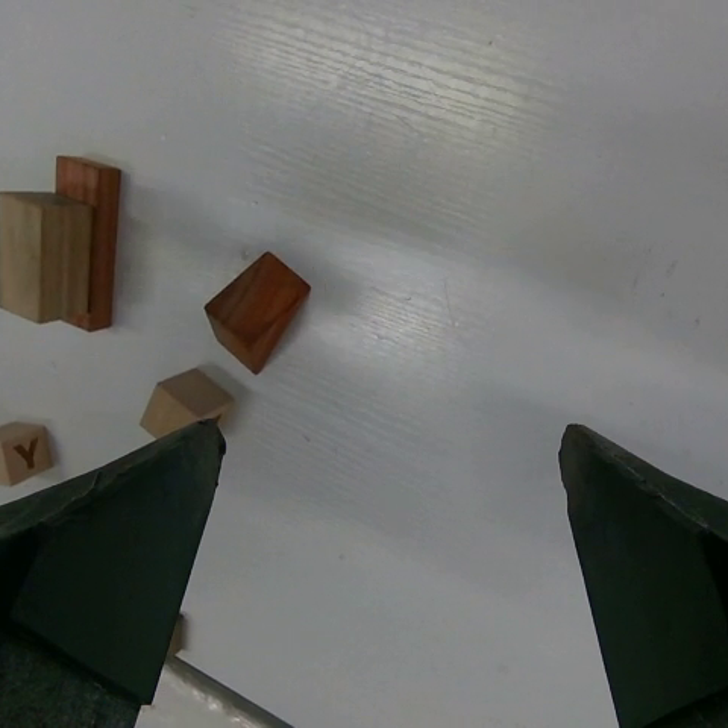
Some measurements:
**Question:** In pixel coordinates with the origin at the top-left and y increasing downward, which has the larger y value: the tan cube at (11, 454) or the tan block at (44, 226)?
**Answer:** the tan cube

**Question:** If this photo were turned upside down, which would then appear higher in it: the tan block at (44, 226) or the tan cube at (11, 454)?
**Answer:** the tan cube

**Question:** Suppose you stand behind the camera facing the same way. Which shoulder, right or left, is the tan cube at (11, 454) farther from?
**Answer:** right

